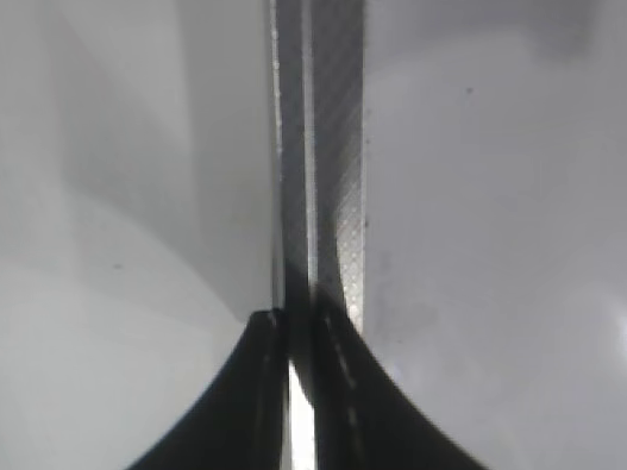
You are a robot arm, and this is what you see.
Prompt: Looking at this photo, would you say the spot at (224, 177) is nearer to the camera than the spot at (449, 365)? Return a boolean.
Response: true

Prompt: Can you tell how far the spot at (267, 104) is from the camera? I need it in cm. No need to be exact.
Response: The spot at (267, 104) sits 11 centimetres from the camera.

Prompt: The spot at (350, 32) is how far from the camera? I need it in cm. No need to be exact.
Response: In camera coordinates, the spot at (350, 32) has a depth of 10 centimetres.

Prompt: How far is the spot at (224, 177) away from the spot at (67, 368)? I need it in cm. No need to be exact.
Response: A straight line from the spot at (224, 177) to the spot at (67, 368) would be 5 centimetres long.

Prompt: What distance is the spot at (67, 368) from the camera at? I need it in cm. No need to be exact.
Response: The spot at (67, 368) lies at roughly 12 centimetres from the camera.

Prompt: Please determine how far apart the spot at (449, 365) and the spot at (160, 380) are. I need it in cm. No need to be exact.
Response: In the real scene, the spot at (449, 365) and the spot at (160, 380) are separated by 6 centimetres, point to point.

Prompt: How far is the spot at (477, 144) away from the spot at (350, 32)? I need it in cm. No need to be exact.
Response: The actual distance between the spot at (477, 144) and the spot at (350, 32) is close to 3 centimetres.

Prompt: Find the distance between the spot at (477, 144) and the camera. I need it in cm. No need to be exact.
Response: Measured from the camera, the spot at (477, 144) is 12 centimetres away.

